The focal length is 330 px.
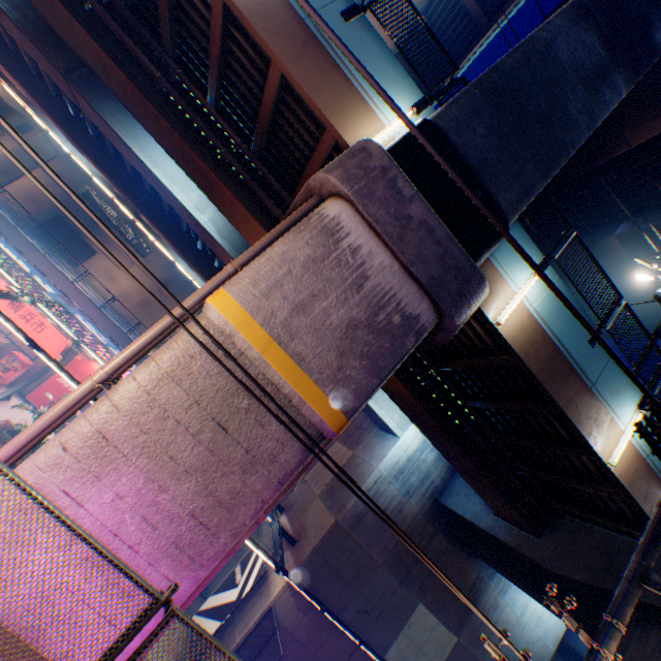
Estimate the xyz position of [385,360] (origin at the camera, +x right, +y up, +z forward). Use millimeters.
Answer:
(1031, -569, 6168)

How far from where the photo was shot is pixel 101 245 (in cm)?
309

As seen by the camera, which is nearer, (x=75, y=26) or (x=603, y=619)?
(x=603, y=619)

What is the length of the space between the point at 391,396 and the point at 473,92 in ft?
31.1

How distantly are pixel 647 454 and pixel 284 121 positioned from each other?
528 inches

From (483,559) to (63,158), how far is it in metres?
58.1

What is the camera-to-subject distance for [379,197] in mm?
6340

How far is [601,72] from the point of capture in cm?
912

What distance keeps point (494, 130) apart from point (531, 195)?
68.9 inches

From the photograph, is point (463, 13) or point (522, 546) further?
point (463, 13)

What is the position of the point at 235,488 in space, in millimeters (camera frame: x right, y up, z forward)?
(-1482, -2470, 5184)

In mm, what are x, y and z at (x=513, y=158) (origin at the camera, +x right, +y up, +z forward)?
(4301, 4034, 7754)

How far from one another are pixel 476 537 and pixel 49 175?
56.7m

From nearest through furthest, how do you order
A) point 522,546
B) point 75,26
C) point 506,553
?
1. point 75,26
2. point 522,546
3. point 506,553

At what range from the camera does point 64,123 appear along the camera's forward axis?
23.1m

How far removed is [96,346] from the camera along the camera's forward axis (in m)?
23.1

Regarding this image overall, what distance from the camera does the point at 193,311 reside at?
6105 millimetres

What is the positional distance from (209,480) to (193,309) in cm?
278

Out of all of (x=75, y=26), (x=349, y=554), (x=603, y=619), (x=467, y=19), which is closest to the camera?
(x=603, y=619)

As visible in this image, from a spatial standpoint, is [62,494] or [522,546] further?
[522,546]

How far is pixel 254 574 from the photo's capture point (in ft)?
48.4

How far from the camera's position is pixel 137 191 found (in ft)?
79.4

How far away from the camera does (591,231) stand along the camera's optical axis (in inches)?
813
